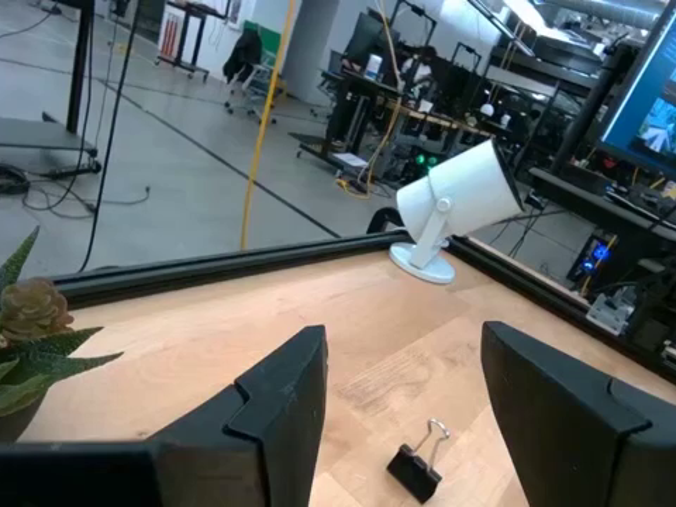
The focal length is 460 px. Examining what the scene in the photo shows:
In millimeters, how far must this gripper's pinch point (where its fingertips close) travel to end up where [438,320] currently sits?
440

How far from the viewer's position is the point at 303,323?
0.43 metres

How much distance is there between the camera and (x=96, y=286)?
0.35 meters

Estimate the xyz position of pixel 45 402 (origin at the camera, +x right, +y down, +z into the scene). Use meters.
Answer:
(-0.164, 0.083, 0.260)

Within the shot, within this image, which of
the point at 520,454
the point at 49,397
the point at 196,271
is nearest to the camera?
the point at 520,454

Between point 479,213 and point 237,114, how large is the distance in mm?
5204

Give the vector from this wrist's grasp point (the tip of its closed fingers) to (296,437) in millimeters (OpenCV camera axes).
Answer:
(-22, 10, -33)

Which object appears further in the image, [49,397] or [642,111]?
[642,111]

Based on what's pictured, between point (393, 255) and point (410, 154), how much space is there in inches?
168.57

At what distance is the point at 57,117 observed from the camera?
294.8cm

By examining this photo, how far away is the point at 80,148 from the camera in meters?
2.53

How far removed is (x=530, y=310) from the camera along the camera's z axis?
0.67 meters

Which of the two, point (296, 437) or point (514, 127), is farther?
point (514, 127)

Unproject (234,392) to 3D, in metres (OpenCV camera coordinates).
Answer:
(-0.016, 0.022, 0.072)

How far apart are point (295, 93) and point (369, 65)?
174.9 centimetres

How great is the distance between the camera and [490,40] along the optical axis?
4.40 metres

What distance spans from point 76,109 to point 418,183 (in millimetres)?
2670

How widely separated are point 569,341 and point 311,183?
350.4 cm

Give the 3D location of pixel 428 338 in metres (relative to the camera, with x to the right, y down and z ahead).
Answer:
(0.097, 0.091, 0.482)

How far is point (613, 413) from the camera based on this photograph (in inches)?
2.40

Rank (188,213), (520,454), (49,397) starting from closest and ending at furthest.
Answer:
1. (520,454)
2. (49,397)
3. (188,213)

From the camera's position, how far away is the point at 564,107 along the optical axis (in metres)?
4.08

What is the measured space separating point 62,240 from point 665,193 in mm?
2229

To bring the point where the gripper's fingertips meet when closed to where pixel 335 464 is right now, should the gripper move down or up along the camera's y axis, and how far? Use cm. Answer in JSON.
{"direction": "down", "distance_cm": 11.4}

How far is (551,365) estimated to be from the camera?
0.08 metres

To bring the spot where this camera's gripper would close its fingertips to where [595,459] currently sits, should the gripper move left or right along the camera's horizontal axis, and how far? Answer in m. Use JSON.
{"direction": "right", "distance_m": 0.021}

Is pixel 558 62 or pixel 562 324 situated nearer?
pixel 562 324
